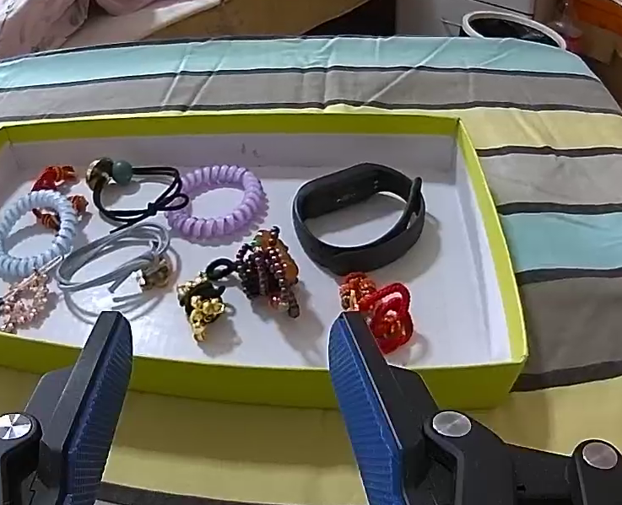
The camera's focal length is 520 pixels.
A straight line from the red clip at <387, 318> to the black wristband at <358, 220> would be 6.8cm long.
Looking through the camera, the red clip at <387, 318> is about 20.4cm away.
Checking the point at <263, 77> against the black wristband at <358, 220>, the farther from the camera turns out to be the point at <263, 77>.
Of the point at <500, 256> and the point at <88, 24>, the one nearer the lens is the point at <500, 256>.
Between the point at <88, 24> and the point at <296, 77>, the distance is 59.4cm.
